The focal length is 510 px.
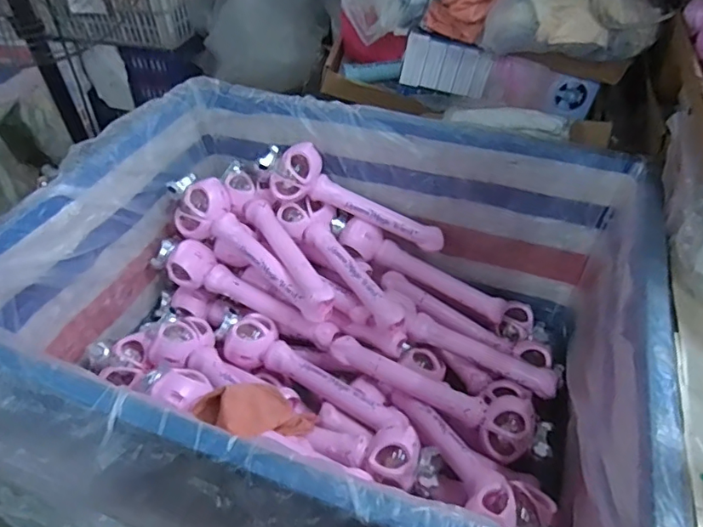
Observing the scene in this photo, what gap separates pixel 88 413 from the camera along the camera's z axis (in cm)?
48.4

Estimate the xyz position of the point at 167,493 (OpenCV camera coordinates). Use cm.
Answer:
(-17.8, 22.3, 49.7)

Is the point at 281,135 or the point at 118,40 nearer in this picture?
the point at 281,135

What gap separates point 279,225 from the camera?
928 mm

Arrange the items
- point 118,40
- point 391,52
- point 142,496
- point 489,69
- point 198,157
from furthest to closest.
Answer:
point 118,40 > point 391,52 > point 198,157 > point 489,69 > point 142,496

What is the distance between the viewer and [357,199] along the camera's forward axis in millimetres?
933

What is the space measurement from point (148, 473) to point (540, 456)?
1.764 feet

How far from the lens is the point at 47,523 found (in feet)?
2.16

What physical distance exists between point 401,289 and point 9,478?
0.66 m

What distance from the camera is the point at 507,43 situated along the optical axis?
787 millimetres

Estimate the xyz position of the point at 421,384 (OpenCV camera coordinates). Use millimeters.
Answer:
(114, 197, 832)

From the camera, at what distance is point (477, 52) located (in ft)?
2.83

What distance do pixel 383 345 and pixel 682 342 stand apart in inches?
17.57

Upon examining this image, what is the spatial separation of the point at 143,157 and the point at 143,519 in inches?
22.47

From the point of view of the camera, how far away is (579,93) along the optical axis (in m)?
0.89

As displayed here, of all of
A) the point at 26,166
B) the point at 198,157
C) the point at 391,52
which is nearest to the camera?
the point at 198,157

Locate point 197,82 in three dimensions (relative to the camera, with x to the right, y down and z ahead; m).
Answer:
(-0.284, -0.334, 0.948)

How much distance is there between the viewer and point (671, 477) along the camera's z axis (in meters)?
0.42

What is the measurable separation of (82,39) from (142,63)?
0.22 metres

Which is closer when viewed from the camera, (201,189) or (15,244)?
(15,244)

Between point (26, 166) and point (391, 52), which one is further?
point (26, 166)

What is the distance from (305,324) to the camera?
0.90m

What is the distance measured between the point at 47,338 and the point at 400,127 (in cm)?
64.5
